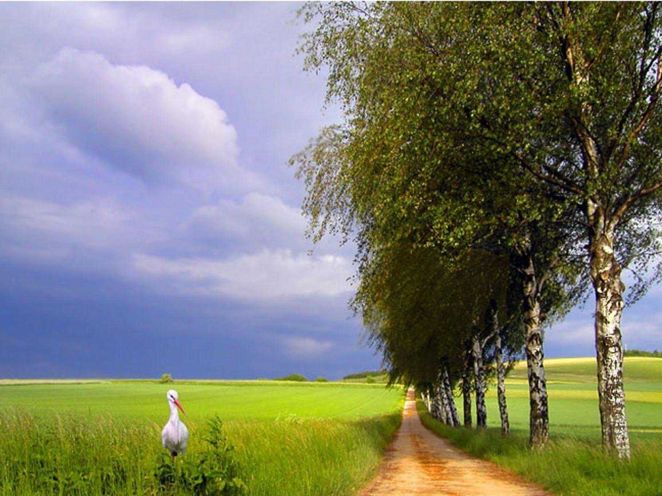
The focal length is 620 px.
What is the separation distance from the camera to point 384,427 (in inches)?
1302

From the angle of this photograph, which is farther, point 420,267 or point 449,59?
point 420,267

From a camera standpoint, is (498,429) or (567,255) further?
(498,429)

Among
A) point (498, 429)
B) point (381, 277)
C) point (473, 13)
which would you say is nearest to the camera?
point (473, 13)

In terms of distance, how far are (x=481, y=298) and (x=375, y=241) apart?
24.0 ft

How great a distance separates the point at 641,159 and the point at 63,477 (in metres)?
15.4

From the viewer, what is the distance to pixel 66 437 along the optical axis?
10938 mm

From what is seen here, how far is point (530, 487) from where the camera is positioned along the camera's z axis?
1366 centimetres

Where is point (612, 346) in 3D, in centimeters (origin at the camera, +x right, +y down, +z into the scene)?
(646, 227, 1430)

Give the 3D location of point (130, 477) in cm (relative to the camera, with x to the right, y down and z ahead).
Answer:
(-319, 365, 989)

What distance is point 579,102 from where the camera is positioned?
1453cm

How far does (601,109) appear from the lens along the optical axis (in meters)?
15.5

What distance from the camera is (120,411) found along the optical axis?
141 ft

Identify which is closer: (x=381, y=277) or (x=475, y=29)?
(x=475, y=29)

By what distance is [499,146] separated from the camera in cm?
1485

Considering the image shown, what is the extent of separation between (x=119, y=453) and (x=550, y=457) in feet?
33.5

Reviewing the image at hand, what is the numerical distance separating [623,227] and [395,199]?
10507 mm

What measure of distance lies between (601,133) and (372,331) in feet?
79.6

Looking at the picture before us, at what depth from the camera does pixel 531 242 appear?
66.9 ft

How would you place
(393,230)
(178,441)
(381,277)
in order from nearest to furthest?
1. (178,441)
2. (393,230)
3. (381,277)

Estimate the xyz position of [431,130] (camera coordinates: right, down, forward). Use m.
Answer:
(2.50, -2.91, 15.44)

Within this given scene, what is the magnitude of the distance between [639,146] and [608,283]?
163 inches

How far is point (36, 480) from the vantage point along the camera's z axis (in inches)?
372
